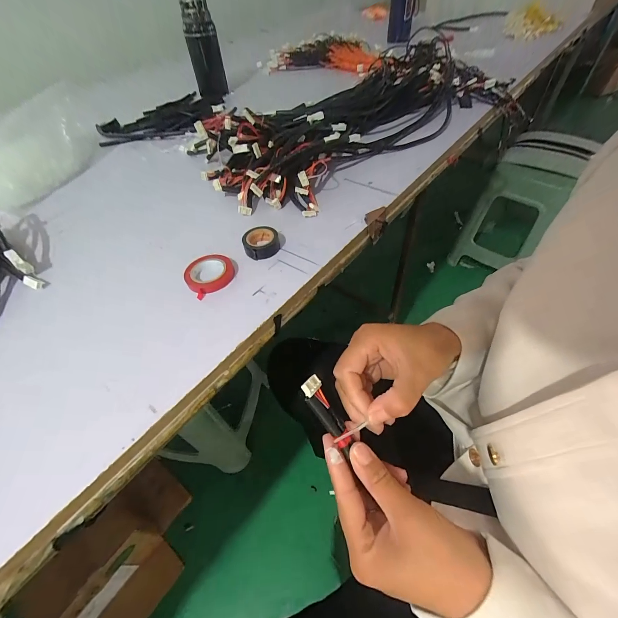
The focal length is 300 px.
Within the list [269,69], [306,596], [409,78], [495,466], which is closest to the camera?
[495,466]

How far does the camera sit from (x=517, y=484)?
209 millimetres

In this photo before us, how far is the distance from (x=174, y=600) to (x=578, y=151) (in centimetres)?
194.9

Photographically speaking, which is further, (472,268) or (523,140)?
(472,268)

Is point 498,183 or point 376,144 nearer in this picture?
point 376,144

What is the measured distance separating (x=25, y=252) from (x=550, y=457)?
0.658 m

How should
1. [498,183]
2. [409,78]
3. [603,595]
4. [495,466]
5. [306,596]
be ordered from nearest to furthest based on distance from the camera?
[603,595] < [495,466] < [409,78] < [306,596] < [498,183]

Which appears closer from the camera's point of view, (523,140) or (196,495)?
(196,495)

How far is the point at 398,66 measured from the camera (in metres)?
0.655

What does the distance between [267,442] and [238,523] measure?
233 millimetres

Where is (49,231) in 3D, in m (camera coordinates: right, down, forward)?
(-0.414, -0.124, 0.472)

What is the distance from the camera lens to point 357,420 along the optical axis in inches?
9.63

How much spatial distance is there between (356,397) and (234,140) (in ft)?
1.351

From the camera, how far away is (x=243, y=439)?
0.936m

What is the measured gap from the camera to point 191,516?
86.5 centimetres

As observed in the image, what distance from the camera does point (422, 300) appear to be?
141.8 centimetres

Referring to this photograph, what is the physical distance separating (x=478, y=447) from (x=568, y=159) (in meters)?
1.378

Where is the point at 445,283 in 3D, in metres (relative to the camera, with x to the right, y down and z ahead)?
(0.669, -0.126, 1.455)

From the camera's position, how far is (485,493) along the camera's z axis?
0.293 meters

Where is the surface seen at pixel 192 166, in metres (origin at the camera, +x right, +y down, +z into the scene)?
(-0.236, -0.291, 0.603)

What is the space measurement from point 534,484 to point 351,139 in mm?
506

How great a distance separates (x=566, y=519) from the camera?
0.604ft

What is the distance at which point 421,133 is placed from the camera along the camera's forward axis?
586mm
